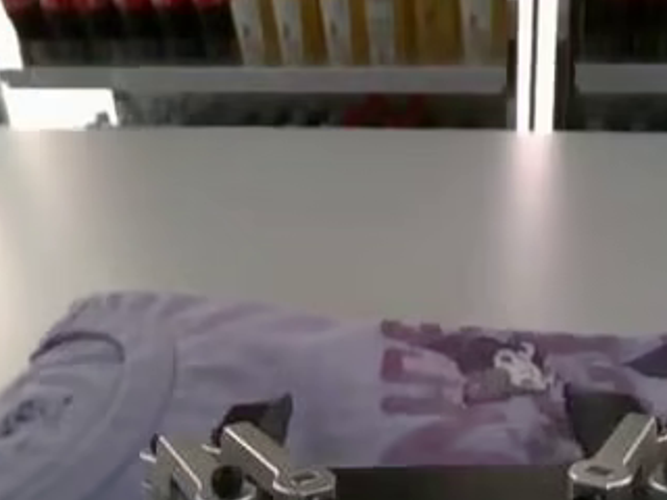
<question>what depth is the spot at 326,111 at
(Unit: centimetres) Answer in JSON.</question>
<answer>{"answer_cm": 132.5}</answer>
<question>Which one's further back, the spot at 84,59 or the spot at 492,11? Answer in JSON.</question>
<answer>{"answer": "spot at 84,59"}</answer>
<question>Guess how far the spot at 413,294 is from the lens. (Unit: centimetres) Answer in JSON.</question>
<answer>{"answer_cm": 31.8}</answer>
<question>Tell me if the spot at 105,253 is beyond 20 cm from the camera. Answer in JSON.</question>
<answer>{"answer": true}</answer>
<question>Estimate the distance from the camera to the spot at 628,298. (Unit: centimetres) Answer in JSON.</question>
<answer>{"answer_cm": 29.6}</answer>
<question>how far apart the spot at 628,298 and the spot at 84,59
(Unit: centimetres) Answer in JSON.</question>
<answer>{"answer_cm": 114.1}</answer>
